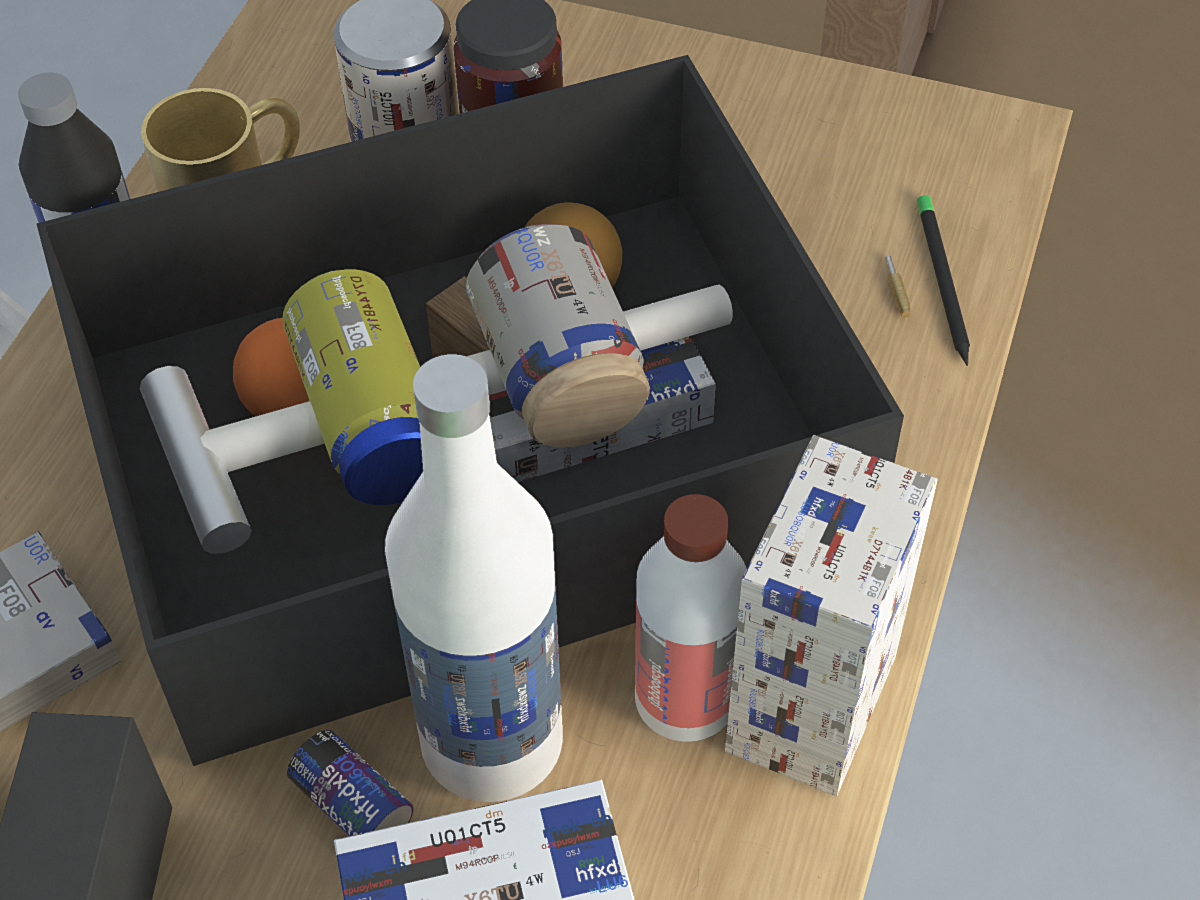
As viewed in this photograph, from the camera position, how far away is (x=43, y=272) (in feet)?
7.997

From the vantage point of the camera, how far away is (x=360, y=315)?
1.002 meters

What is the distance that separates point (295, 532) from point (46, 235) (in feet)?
0.718

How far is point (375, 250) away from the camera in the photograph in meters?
1.154

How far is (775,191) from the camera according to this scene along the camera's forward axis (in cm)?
122.3

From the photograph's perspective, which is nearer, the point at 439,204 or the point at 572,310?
the point at 572,310

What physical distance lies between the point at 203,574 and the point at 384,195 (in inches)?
10.11

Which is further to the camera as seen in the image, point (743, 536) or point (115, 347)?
point (115, 347)

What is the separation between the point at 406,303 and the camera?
1.162 meters

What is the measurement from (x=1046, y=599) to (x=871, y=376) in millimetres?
1222

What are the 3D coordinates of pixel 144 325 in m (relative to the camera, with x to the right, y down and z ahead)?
(-0.281, -0.077, 1.132)

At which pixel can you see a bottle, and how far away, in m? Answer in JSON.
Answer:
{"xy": [475, 599], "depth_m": 0.806}

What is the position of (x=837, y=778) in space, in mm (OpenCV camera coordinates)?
(122, 169, 943)

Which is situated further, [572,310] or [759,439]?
[759,439]

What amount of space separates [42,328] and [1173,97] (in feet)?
6.308

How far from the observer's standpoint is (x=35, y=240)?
2.473 m

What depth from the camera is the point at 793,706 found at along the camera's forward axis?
90.6 cm

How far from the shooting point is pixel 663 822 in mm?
951

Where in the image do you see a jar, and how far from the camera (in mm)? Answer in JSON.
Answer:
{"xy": [558, 335], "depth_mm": 990}
